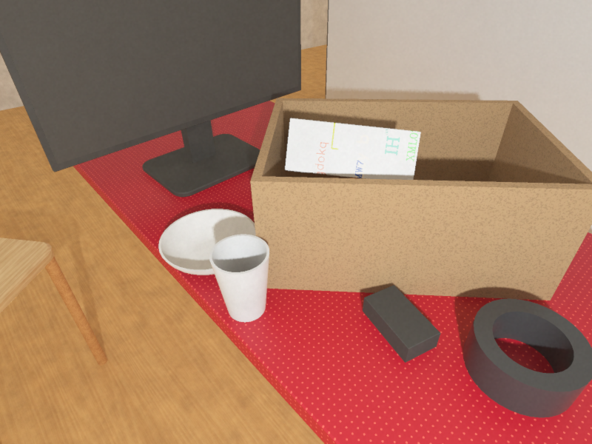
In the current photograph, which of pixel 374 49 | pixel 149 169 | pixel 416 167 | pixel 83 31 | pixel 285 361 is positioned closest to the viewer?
pixel 285 361

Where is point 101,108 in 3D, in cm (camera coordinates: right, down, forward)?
(-30.9, -18.1, 62.9)

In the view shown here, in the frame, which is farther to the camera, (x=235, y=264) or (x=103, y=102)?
(x=103, y=102)

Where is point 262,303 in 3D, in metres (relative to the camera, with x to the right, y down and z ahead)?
(-0.042, 0.101, 0.488)

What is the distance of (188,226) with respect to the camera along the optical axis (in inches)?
24.33

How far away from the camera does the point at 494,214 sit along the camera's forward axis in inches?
17.33

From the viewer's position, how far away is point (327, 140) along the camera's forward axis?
47.4 cm

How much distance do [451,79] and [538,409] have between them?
2.770 feet

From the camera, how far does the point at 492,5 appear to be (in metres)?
0.869

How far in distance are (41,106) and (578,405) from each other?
2.510 feet

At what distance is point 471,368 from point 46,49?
67.6cm

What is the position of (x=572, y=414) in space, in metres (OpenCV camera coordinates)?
(0.277, 0.193, 0.396)

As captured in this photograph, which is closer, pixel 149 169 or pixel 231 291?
pixel 231 291

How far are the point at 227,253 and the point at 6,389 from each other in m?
1.106

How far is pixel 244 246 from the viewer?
1.607 ft

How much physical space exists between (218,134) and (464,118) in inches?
21.60

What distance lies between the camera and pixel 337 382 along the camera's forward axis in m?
0.428

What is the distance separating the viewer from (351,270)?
508 mm

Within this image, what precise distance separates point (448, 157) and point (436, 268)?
0.259 m

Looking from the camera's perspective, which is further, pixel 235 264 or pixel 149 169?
pixel 149 169

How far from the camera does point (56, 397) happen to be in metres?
1.129

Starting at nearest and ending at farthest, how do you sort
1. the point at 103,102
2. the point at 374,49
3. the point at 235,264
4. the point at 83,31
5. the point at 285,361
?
the point at 285,361
the point at 235,264
the point at 83,31
the point at 103,102
the point at 374,49

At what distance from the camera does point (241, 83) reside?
789 millimetres
